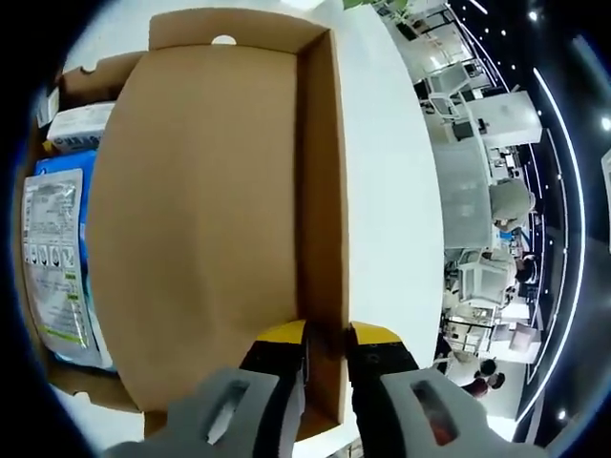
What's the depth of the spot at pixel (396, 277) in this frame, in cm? 37.4 cm.
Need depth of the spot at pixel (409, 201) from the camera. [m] 0.413 m.
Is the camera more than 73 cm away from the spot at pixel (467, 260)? Yes.
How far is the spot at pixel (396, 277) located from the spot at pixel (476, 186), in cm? 61.8 cm.
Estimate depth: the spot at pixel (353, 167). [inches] 12.1 in.
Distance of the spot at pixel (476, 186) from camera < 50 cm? No.
